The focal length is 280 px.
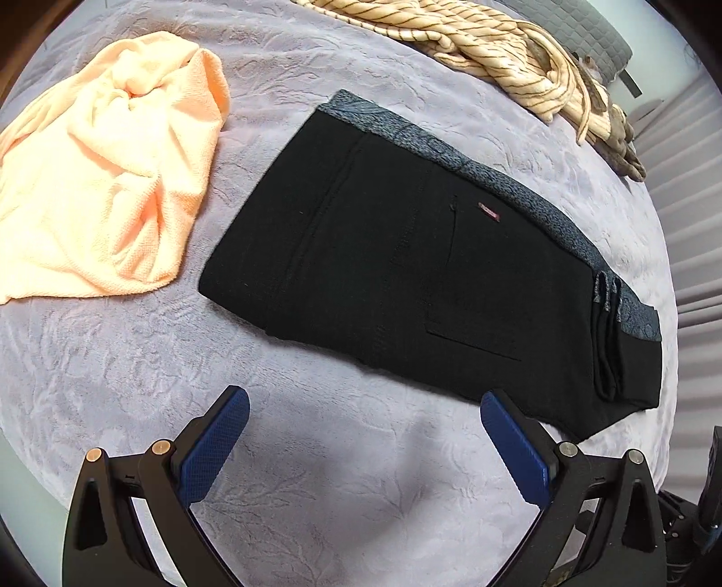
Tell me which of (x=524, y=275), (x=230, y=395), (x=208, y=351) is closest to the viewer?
(x=230, y=395)

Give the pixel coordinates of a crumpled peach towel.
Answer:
(104, 168)

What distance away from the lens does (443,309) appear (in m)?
0.172

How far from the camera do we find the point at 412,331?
0.528 ft

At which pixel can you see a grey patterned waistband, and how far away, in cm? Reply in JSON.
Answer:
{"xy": [520, 193], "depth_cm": 21.4}

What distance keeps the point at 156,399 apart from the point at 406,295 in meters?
0.170

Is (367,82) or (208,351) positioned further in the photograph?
(367,82)

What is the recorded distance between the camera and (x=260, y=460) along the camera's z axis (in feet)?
0.458

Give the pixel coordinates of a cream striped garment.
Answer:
(496, 49)

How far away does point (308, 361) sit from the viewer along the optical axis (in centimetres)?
16.3

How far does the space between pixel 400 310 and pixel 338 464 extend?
10.4 centimetres

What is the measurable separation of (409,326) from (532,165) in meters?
0.272

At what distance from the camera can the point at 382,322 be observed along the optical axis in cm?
15.7

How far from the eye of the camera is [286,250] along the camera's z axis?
150 millimetres

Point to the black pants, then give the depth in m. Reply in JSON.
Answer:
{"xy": [406, 276], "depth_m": 0.169}

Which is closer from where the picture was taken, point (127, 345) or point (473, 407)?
point (127, 345)

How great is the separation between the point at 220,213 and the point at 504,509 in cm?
31.9

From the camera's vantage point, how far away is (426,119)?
22.6 cm

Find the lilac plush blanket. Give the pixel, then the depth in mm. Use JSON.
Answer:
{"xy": [315, 451], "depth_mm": 151}

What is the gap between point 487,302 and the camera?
0.608 ft

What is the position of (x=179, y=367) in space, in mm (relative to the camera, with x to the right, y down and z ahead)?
(-111, 36, 138)

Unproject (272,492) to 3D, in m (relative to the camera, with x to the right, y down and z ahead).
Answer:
(-0.056, 0.113, 0.136)
